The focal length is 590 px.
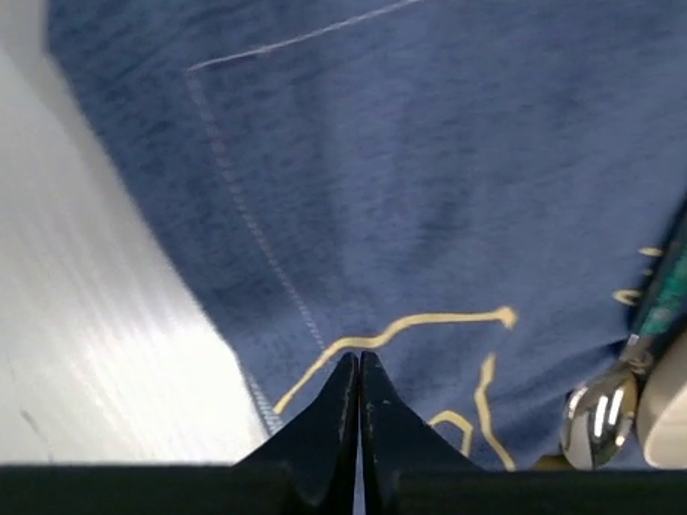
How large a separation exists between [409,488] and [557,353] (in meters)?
0.20

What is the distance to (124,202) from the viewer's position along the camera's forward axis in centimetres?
12.3

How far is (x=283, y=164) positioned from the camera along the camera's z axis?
12.2cm

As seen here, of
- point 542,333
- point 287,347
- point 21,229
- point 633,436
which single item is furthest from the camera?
point 633,436

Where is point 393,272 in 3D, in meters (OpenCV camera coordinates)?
(0.013, 0.004, 0.155)

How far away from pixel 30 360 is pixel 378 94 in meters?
0.11

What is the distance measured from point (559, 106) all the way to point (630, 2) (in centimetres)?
2.5

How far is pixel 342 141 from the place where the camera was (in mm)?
123

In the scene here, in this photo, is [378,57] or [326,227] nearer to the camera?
[378,57]

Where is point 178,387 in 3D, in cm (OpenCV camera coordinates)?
(-4.9, 3.9, 17.1)

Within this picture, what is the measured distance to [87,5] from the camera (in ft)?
0.29

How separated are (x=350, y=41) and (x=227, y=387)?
113 mm

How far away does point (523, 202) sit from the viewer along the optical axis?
0.486 ft

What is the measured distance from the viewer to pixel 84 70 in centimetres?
9.4

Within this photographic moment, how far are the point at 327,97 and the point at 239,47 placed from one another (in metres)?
0.02

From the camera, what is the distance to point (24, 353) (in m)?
0.14

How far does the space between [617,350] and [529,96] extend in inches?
5.50

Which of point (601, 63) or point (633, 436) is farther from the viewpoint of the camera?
point (633, 436)

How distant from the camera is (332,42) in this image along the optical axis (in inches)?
4.18

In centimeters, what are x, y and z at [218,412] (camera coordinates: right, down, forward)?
(-4.0, 5.0, 18.6)

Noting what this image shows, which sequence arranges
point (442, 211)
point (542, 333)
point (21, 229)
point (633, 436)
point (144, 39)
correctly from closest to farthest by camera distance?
point (144, 39), point (21, 229), point (442, 211), point (542, 333), point (633, 436)

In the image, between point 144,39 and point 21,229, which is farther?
point 21,229

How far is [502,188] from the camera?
0.470ft
